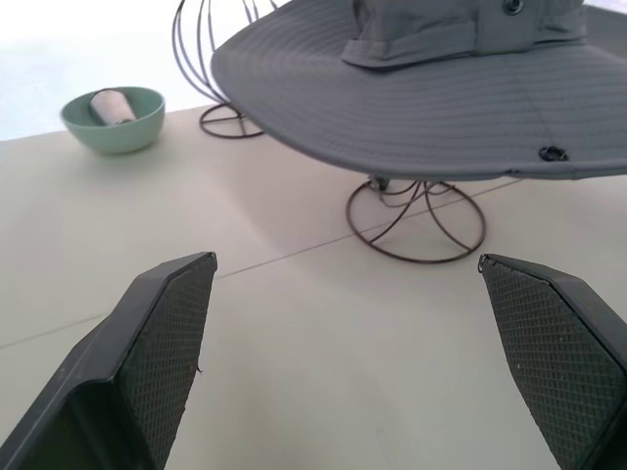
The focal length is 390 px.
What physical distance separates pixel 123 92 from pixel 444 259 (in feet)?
1.645

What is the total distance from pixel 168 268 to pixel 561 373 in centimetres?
7.9

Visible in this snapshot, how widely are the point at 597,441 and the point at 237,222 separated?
383mm

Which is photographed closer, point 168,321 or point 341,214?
point 168,321

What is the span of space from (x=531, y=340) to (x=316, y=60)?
0.238 m

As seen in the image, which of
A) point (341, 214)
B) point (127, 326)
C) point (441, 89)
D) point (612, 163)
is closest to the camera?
point (127, 326)

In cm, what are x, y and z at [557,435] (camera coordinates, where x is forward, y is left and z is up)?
(7.0, -4.4, -3.6)

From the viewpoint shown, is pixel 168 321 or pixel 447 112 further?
pixel 447 112

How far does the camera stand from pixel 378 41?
243mm

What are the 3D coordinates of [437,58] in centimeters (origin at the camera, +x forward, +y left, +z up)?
(23.5, -7.5, 11.0)

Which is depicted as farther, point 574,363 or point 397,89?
point 397,89

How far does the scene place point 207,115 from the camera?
61.6 centimetres

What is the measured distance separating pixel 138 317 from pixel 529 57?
9.95 inches

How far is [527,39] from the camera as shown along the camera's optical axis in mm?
225

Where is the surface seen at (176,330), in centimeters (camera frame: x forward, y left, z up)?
(7.5, 2.7, -1.8)

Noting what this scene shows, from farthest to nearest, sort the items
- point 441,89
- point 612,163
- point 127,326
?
1. point 441,89
2. point 612,163
3. point 127,326

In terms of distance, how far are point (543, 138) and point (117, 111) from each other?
1.761 feet

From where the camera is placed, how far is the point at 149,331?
0.064 m

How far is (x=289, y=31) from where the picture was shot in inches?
11.29

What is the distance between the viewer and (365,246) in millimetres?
393

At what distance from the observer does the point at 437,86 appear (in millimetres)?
219

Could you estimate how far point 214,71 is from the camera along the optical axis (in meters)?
0.245

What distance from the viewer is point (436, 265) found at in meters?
0.371
